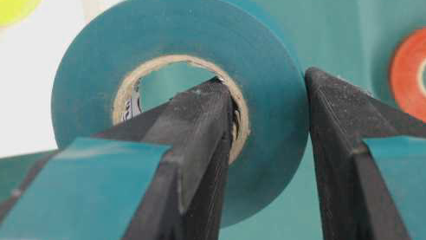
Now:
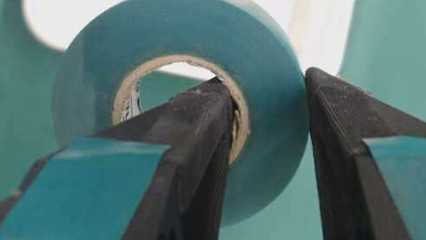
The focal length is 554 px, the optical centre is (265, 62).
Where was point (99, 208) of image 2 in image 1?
on the gripper
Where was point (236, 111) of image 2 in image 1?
moved
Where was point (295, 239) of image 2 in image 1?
out of view
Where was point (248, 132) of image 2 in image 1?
moved
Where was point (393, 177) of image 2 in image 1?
on the gripper
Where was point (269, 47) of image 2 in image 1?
moved
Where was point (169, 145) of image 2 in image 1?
on the gripper
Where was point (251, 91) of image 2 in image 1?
moved
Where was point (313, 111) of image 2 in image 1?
on the gripper
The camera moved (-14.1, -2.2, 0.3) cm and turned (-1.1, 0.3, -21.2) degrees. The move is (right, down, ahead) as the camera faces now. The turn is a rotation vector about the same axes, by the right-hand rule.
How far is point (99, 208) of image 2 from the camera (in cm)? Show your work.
Match in image 1: it moves with the camera, so can't triangulate
Depth ~ 7.9 cm
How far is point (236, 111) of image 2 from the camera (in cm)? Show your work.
Match in image 1: it moved, so can't triangulate
Depth ~ 15.1 cm
